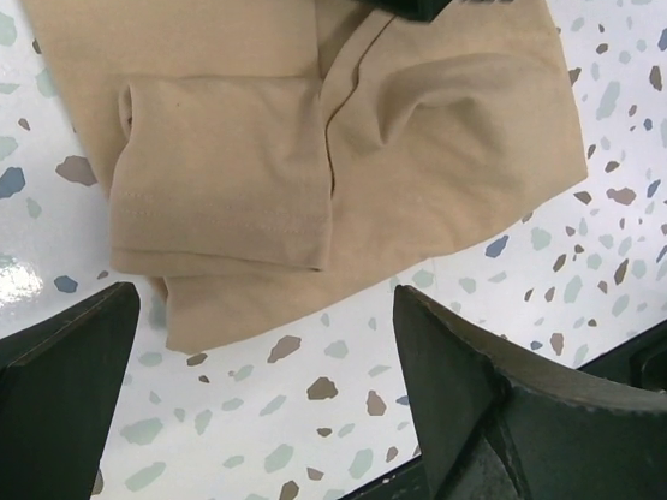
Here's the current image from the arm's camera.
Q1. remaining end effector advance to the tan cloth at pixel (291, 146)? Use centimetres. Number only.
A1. 7.5

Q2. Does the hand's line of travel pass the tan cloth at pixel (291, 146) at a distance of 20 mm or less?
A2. yes

